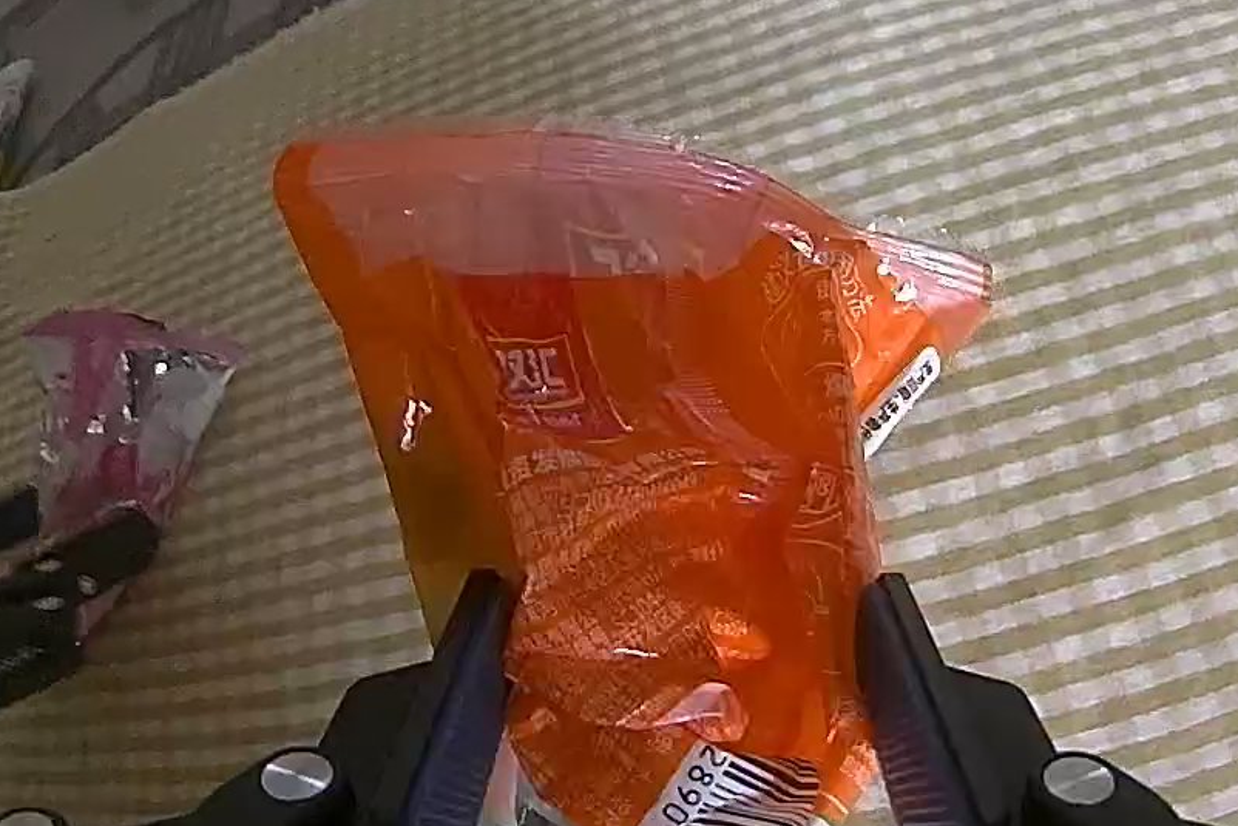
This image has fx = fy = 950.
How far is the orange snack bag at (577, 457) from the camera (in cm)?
11.9
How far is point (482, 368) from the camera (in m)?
0.117
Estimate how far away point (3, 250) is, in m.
0.408
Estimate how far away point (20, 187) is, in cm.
45.2
